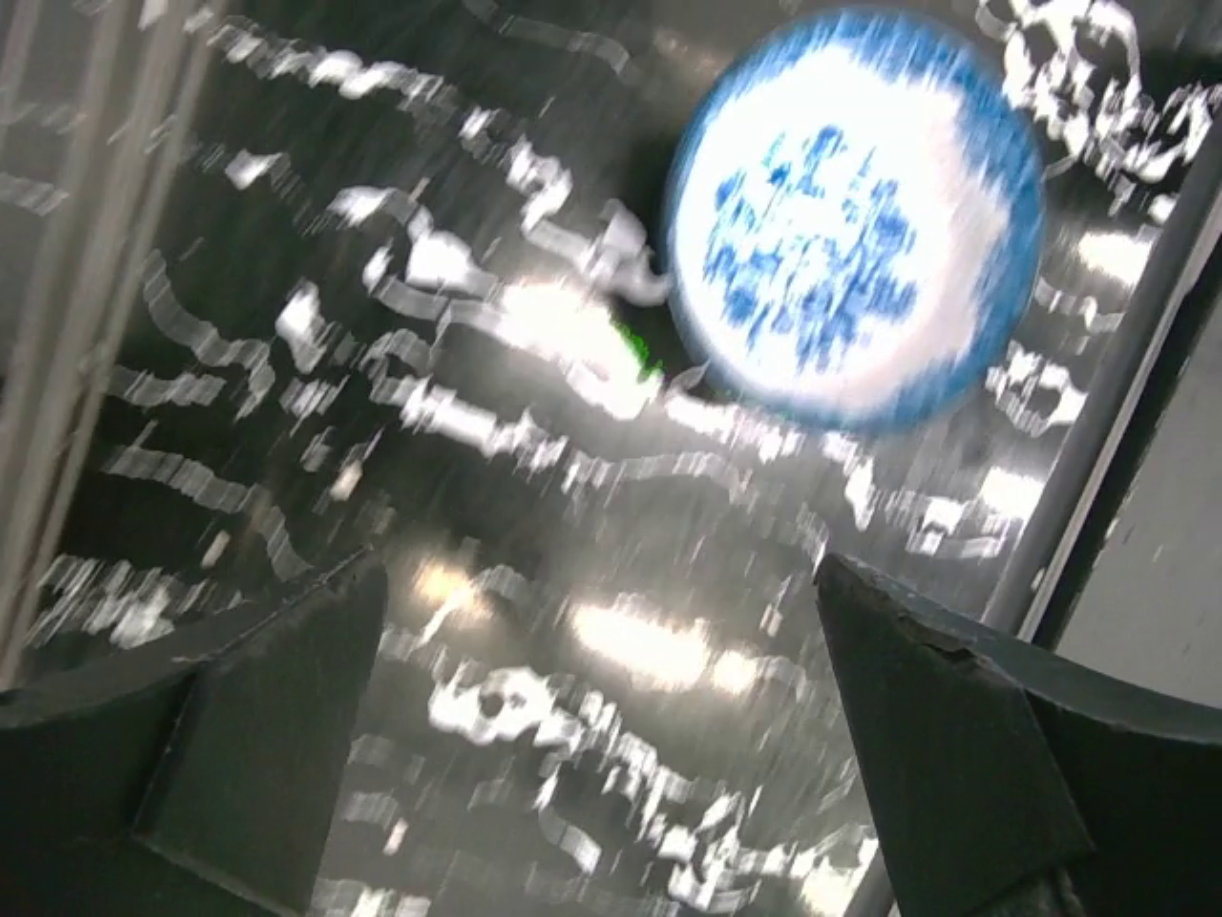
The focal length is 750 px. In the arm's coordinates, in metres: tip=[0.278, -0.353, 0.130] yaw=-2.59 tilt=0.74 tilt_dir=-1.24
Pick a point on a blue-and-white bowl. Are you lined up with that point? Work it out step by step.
Blue-and-white bowl: at (854, 211)
Where the gripper would land if lowered vertically: (541, 472)
Error right in the picture ≈ 0.097 m
Error up in the picture ≈ 0.088 m
Picture right, in the arm's axes = (cos(yaw), sin(yaw)) = (cos(-2.59), sin(-2.59)) = (-0.852, -0.524)
Picture up, in the arm's axes = (-sin(yaw), cos(yaw)) = (0.524, -0.852)
Move = error right × picture right + error up × picture up = 0.097 × (-0.852, -0.524) + 0.088 × (0.524, -0.852) = (-0.037, -0.126) m
New position = tip + move = (0.278, -0.353) + (-0.037, -0.126) = (0.241, -0.479) m
Length of the move = √((-0.037)² + (-0.126)²) = 0.131 m
Lined up (within 0.02 m)? 0.131 ≥ 0.02, so no
